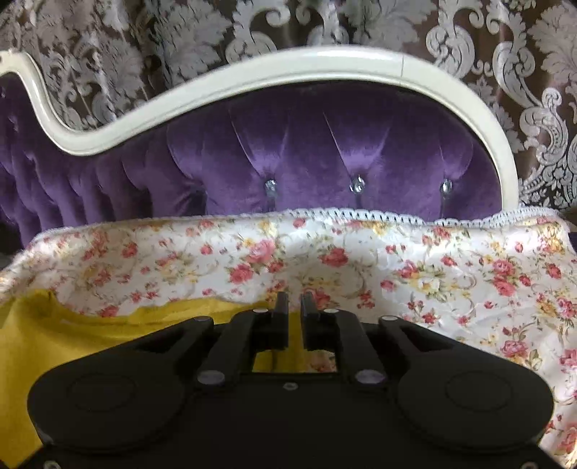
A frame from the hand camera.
In camera coordinates, the floral cloth at (450, 274) has a depth of 204 millimetres.
Taking depth into account, the floral cloth at (450, 274) and pixel (252, 174) are 220 millimetres apart.
Comparing pixel (252, 174) with pixel (129, 421), the nearer to the camera is pixel (129, 421).
